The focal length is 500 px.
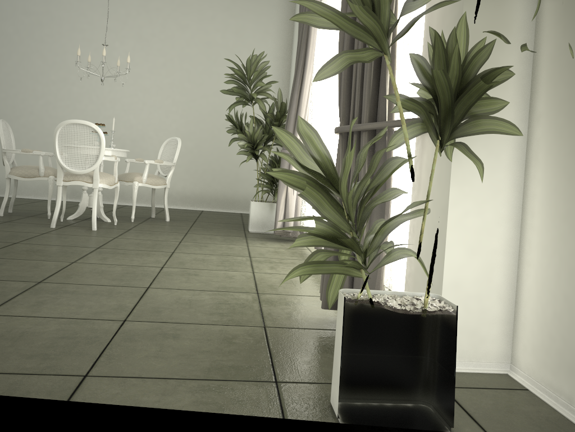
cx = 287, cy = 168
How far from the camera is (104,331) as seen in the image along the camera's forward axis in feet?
6.63

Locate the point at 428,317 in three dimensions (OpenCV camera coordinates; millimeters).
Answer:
(450, 474, 1585)

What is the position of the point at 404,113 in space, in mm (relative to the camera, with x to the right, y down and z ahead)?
(553, -263, 2343)

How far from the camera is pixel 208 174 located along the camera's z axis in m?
8.13

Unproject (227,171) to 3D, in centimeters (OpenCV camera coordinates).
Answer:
(-99, 5, 817)

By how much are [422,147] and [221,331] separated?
1.19 m

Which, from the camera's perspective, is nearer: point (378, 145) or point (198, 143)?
point (378, 145)

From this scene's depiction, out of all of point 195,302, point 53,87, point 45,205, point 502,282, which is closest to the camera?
point 502,282

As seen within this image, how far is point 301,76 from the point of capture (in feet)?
15.4

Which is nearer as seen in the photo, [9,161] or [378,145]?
[378,145]

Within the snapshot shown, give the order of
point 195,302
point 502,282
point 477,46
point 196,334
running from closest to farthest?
point 477,46
point 502,282
point 196,334
point 195,302

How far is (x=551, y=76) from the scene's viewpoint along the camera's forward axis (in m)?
1.82

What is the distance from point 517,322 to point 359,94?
1.18m

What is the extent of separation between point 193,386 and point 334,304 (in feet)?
3.15

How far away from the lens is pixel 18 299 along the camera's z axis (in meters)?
2.37

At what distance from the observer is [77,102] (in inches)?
311

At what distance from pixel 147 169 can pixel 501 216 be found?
15.3ft

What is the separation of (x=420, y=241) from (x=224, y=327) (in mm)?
1101

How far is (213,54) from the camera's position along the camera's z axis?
321 inches

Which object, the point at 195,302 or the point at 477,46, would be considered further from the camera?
the point at 195,302

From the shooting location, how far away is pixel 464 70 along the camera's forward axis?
1648 millimetres

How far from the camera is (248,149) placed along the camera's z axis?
5.65 metres

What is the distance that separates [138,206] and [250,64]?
3.59 metres
